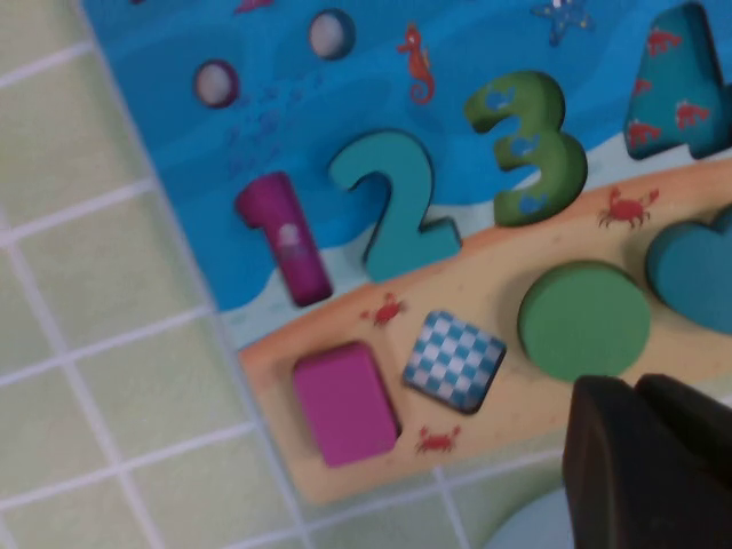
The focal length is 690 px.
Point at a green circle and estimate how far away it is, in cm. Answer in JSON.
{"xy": [582, 320], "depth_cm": 19.2}
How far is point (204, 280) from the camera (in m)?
0.208
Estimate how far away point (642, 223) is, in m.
0.189
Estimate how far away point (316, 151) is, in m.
0.190
